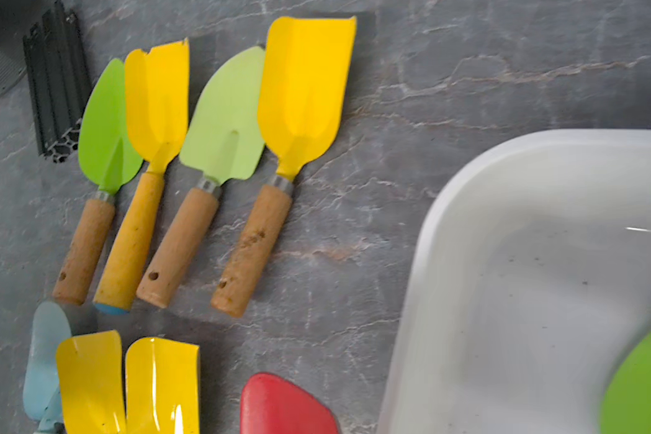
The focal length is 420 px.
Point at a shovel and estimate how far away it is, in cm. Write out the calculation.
Position in the image: (156, 71)
Opposite edges: (127, 311), (163, 44)
Size in pixels = sqrt((163 - 127)^2 + (311 - 44)^2) = 269 px
Real size ≈ 20.0 cm
Depth = focal length * real size / size in pixels = 420 * 20.0 / 269 = 31.2 cm
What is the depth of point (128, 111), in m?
0.345
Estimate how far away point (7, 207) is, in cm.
43.1
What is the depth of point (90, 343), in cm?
31.6
